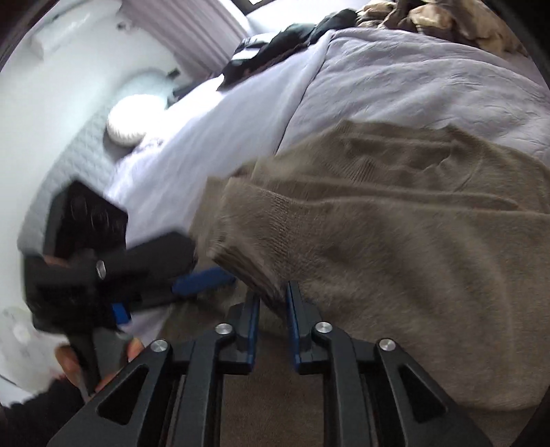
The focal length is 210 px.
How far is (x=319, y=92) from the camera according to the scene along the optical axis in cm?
27.4

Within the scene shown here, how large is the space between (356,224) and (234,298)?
0.115 metres

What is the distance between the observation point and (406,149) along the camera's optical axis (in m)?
0.152

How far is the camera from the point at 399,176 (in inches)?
5.86

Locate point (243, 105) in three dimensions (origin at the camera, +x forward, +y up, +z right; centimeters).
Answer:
(39.2, 28.0, -5.5)

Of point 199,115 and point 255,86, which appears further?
point 199,115

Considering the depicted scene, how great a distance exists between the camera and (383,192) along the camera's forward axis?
0.487 ft

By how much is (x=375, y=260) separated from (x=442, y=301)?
0.055m

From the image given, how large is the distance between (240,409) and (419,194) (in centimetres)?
21.4

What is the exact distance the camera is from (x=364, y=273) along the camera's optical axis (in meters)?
0.128

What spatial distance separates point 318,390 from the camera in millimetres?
104

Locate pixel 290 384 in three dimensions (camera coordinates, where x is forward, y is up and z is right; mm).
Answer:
(115, -100, 14)

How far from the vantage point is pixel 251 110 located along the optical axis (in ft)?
1.197

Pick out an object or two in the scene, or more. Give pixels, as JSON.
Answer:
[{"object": "ribbed cuff", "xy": [254, 237]}]

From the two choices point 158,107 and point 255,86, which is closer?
point 255,86

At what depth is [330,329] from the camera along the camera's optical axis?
0.077m

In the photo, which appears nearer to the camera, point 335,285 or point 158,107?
point 335,285

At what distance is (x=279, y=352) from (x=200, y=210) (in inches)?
7.33
